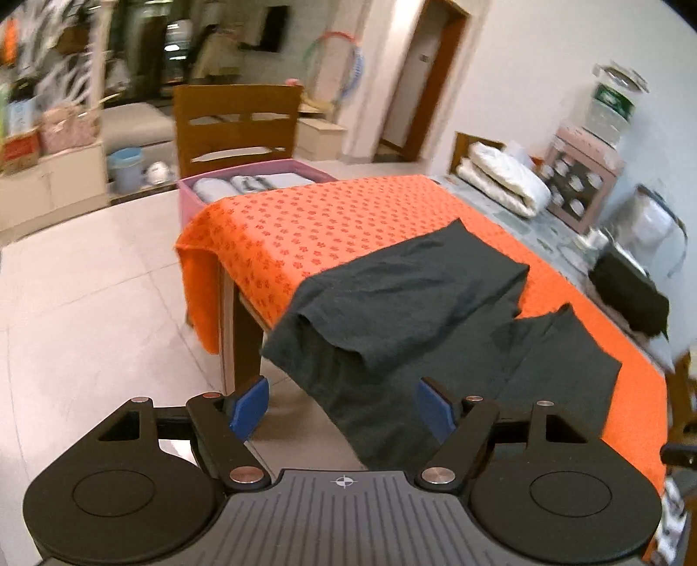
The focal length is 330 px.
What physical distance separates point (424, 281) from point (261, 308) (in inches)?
8.13

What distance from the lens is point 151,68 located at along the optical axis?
322.8cm

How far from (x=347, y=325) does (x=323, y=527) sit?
0.269 meters

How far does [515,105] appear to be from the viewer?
1101mm

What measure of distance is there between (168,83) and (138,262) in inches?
169.03

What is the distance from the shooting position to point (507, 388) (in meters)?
0.296

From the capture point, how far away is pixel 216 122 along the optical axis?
77.5 centimetres

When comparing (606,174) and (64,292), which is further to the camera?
(64,292)

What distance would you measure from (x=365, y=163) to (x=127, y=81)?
8.834ft

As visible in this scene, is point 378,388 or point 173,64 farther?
point 173,64

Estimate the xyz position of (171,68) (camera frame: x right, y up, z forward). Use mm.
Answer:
(-2650, 3581, 3496)

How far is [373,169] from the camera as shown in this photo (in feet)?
10.186

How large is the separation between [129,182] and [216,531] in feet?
7.897

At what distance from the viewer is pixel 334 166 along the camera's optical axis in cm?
289.7

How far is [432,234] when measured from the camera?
52.9 cm

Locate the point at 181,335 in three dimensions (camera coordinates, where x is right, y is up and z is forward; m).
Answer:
(-0.625, -0.129, 1.140)

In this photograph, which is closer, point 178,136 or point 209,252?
point 209,252

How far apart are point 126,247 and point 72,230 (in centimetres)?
49.6

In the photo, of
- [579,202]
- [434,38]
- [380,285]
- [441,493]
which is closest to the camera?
[441,493]

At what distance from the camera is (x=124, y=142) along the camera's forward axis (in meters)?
1.697

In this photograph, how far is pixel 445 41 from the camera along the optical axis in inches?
110.13

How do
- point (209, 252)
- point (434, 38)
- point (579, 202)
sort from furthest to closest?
point (434, 38)
point (579, 202)
point (209, 252)

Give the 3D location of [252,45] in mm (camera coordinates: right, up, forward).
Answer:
(-1240, 3459, 3266)
